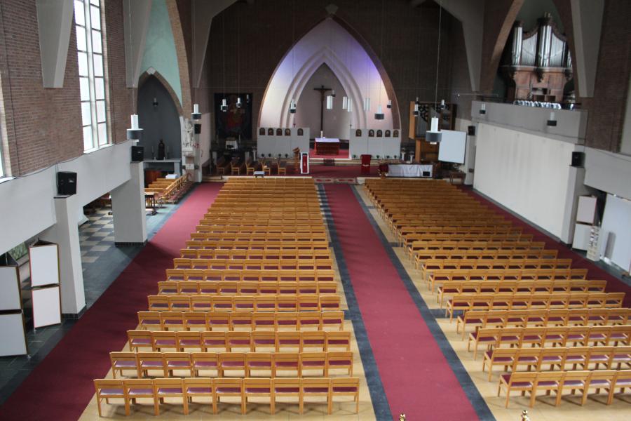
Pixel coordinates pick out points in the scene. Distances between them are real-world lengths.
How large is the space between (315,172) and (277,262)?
16.3 metres

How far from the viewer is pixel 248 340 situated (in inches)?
371

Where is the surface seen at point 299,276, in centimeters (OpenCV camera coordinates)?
(-35, 147, 1177)

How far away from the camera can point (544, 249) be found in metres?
15.1

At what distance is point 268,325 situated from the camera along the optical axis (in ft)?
33.7

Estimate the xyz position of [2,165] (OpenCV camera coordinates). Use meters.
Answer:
(-5.36, -0.77, 8.97)

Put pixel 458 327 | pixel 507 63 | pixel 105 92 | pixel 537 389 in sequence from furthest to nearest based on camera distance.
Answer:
1. pixel 507 63
2. pixel 105 92
3. pixel 458 327
4. pixel 537 389

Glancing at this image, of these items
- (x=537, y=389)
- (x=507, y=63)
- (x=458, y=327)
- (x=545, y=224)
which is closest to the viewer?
(x=537, y=389)

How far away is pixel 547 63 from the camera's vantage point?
72.2ft

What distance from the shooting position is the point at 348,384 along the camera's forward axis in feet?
24.7

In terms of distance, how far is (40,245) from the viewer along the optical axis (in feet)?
34.4

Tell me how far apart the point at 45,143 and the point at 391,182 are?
15318mm

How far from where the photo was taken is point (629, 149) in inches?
558

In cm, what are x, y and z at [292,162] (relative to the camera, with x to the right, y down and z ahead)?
(-131, -277, 3022)

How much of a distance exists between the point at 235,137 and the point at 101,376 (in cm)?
2253

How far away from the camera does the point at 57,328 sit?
422 inches

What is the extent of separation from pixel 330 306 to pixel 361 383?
293 centimetres

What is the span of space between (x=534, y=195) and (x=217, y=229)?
11.6 m

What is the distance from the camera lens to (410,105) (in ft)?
97.8

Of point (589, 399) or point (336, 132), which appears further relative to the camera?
point (336, 132)

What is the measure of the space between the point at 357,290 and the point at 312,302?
2.53m

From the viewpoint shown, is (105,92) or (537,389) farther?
(105,92)

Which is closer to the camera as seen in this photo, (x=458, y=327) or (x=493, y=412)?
(x=493, y=412)
